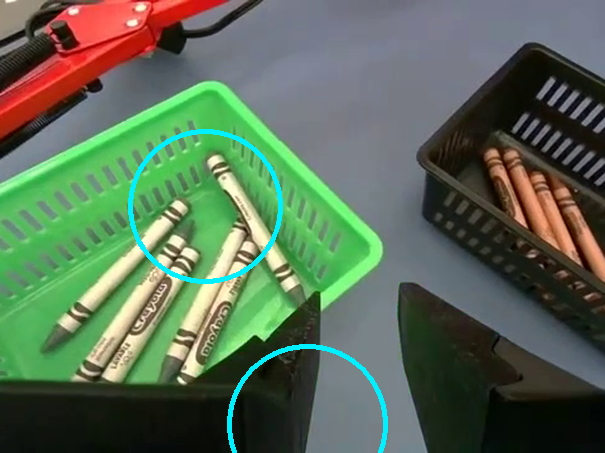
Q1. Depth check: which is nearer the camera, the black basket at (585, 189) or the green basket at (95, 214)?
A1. The green basket

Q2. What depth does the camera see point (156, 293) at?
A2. Roughly 18.5 cm

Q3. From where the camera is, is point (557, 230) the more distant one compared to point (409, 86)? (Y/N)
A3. N

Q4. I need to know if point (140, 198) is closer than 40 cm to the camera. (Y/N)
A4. Y

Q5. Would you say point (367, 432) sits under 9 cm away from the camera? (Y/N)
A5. N

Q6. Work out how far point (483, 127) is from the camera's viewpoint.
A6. Roughly 22.1 cm

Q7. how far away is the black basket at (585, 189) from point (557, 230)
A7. Roughly 4.3 cm

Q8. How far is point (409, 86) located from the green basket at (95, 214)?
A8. Roughly 20.5 cm

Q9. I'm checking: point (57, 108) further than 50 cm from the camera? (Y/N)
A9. N

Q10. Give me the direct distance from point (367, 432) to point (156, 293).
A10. Roughly 11.0 cm

